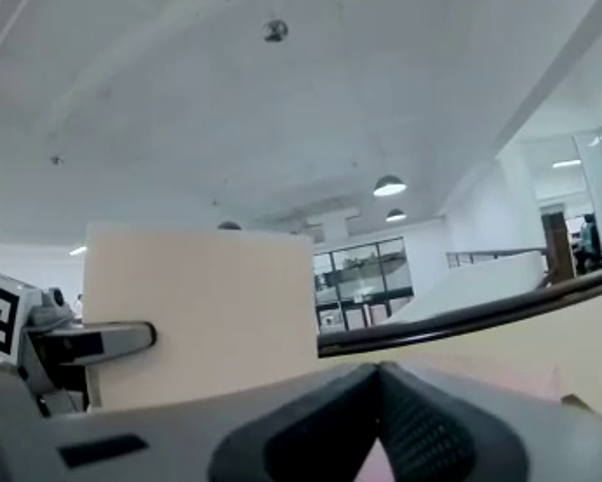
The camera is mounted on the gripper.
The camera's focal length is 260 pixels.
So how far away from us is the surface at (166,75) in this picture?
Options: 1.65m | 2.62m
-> 2.62m
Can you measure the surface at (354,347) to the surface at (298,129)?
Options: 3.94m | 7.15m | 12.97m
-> 3.94m
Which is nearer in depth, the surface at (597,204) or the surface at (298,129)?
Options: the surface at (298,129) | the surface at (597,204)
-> the surface at (597,204)
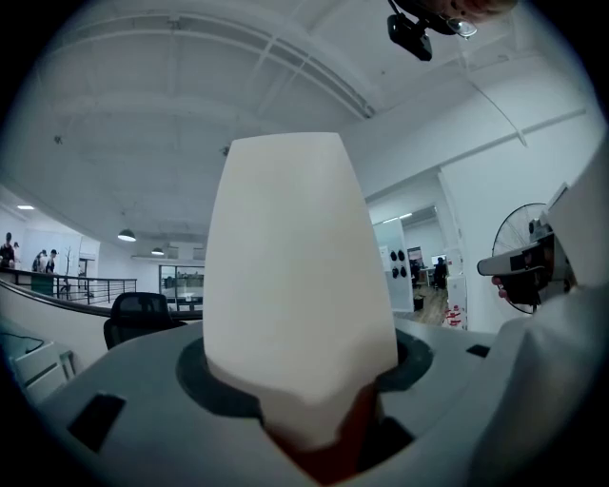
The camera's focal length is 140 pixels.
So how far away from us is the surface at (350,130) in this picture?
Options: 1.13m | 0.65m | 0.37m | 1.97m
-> 1.97m
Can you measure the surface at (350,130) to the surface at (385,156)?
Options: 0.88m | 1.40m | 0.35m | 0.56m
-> 0.88m
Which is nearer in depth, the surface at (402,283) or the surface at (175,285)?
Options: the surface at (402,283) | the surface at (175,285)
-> the surface at (402,283)
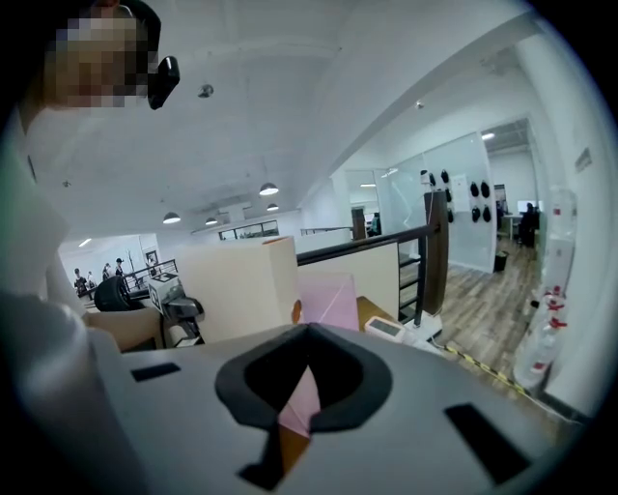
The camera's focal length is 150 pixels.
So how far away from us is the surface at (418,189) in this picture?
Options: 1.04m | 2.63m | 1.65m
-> 2.63m
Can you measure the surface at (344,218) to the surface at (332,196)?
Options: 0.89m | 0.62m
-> 0.62m
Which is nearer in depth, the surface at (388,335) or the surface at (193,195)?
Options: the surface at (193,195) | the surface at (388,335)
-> the surface at (388,335)
